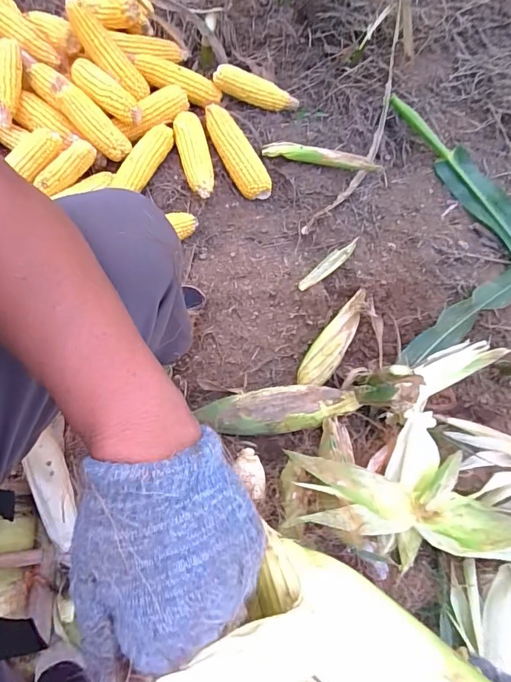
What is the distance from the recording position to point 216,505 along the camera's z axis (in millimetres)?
227

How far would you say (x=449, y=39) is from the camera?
3.354 ft

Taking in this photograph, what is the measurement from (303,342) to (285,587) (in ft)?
1.81

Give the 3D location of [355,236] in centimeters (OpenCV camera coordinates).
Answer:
(18.6, -20.3, 85.9)

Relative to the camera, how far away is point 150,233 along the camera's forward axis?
342 millimetres

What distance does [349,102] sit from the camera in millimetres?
917

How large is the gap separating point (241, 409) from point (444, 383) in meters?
0.35

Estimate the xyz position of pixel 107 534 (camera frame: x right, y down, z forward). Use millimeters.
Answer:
(-70, 90, 204)

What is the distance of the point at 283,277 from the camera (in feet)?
2.64

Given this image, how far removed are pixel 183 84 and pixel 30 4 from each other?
463mm

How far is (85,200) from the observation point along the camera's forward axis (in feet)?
1.09

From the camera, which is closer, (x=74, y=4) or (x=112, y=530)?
(x=112, y=530)

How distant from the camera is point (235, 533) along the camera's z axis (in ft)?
0.75

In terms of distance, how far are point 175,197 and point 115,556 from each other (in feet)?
2.44

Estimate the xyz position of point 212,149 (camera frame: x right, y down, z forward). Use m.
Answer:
(-0.087, -0.377, 0.840)

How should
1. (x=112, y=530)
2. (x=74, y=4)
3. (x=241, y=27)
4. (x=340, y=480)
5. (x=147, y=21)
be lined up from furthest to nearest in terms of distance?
(x=241, y=27) > (x=147, y=21) > (x=74, y=4) > (x=340, y=480) > (x=112, y=530)

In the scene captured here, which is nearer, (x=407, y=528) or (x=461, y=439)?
(x=407, y=528)

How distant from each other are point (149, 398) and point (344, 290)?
0.62m

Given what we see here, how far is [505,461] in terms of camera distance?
761mm

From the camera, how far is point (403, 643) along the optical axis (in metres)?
0.28

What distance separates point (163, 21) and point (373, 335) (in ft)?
2.54

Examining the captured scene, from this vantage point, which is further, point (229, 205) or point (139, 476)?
point (229, 205)

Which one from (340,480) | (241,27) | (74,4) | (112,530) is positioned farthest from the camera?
(241,27)
